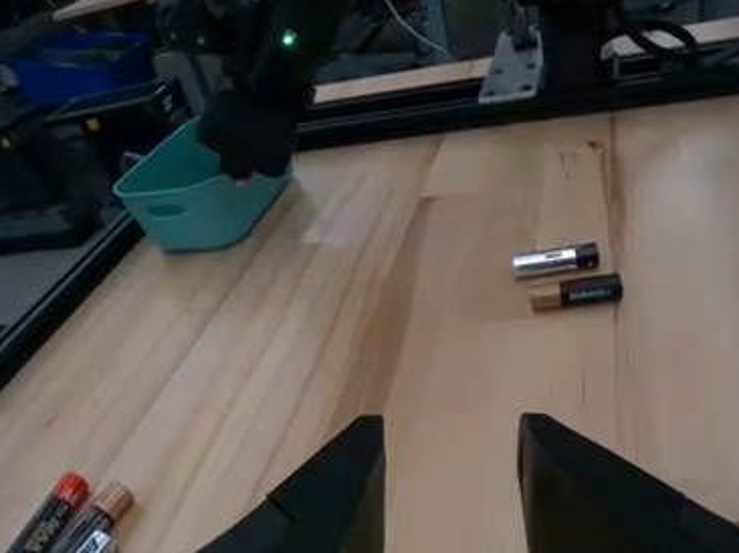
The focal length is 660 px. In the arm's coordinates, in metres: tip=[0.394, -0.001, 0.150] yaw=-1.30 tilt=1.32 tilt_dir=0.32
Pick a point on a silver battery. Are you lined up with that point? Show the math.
Silver battery: pixel (95, 549)
Where the gripper would land if lowered straight down: below the picture
Gap right in the picture ≈ -0.172 m
Gap up in the picture ≈ 0.105 m
Picture right, in the arm's axes = (cos(yaw), sin(yaw)) = (cos(-1.30), sin(-1.30)) = (0.267, -0.964)
Picture up, in the arm's axes = (-sin(yaw), cos(yaw)) = (0.964, 0.267)
Move = gap right × picture right + gap up × picture up = -0.172 × (0.267, -0.964) + 0.105 × (0.964, 0.267) = (0.055, 0.194) m
Goal = tip + move = (0.394, -0.001) + (0.055, 0.194) = (0.449, 0.193) m
Distance to move = √(0.055² + 0.194²) = 0.202 m
Lined up (within 0.02 m)? 0.202 ≥ 0.02, so no
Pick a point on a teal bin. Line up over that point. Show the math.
Teal bin: pixel (194, 212)
Where the gripper would land if lowered straight down: below the picture
Gap right in the picture ≈ -0.177 m
Gap up in the picture ≈ 0.372 m
Picture right, in the arm's axes = (cos(yaw), sin(yaw)) = (cos(-1.30), sin(-1.30)) = (0.267, -0.964)
Picture up, in the arm's axes = (-sin(yaw), cos(yaw)) = (0.964, 0.267)
Move = gap right × picture right + gap up × picture up = -0.177 × (0.267, -0.964) + 0.372 × (0.964, 0.267) = (0.311, 0.270) m
Goal = tip + move = (0.394, -0.001) + (0.311, 0.270) = (0.705, 0.269) m
Distance to move = √(0.311² + 0.270²) = 0.412 m
Lined up already (within 0.02 m)? 0.412 ≥ 0.02, so no
